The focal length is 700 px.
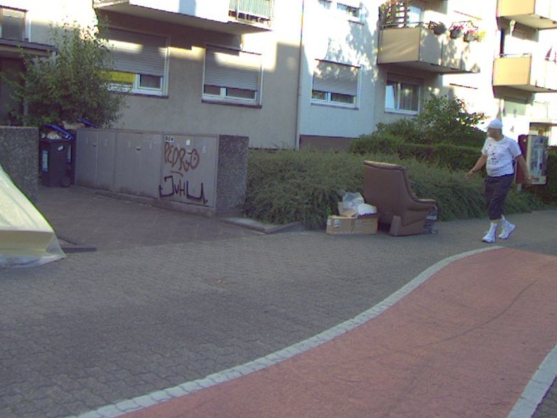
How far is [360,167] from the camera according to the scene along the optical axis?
449 inches

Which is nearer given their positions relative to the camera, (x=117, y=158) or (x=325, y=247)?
(x=325, y=247)

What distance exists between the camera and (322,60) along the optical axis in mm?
21777

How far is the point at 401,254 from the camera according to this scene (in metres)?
8.50

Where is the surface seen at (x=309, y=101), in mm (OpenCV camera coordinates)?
(899, -3131, 21320)

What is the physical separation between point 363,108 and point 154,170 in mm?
13557

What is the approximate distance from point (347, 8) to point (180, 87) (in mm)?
8027

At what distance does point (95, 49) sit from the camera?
13019 mm

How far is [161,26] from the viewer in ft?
55.0

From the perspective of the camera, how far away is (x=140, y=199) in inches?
440

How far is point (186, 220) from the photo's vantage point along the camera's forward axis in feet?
31.5

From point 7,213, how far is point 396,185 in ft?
18.9

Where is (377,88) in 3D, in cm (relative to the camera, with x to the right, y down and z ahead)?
(324, -389, 2393)

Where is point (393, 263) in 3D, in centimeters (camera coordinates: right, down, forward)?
(121, 56, 788)

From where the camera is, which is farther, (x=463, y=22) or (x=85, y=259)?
(x=463, y=22)

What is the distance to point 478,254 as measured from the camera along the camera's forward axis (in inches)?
352

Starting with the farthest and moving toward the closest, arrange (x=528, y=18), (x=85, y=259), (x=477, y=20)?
(x=528, y=18), (x=477, y=20), (x=85, y=259)

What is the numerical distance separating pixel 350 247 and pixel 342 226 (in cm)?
125

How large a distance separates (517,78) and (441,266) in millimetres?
23732

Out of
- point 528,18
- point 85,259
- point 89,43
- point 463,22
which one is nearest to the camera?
point 85,259

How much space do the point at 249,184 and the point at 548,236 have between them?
177 inches

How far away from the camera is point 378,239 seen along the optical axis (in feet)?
31.1

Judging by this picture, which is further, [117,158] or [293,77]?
[293,77]
